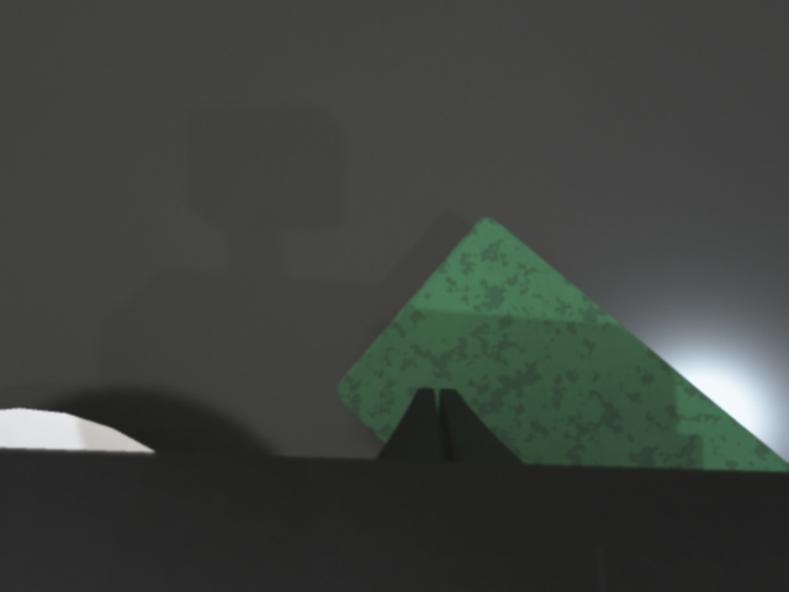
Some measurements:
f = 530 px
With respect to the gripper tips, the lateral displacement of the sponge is 2.4 centimeters right.
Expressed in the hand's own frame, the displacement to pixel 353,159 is 2.1 centimeters left, 3.7 centimeters up and 7.2 centimeters forward.
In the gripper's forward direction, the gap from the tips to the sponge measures 1.1 centimeters.
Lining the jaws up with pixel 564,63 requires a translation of 3.8 centimeters right and 6.3 centimeters up.
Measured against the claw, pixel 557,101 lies right.
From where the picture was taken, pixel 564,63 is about 14.9 centimeters away.
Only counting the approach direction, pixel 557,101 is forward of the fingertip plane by 6.7 centimeters.
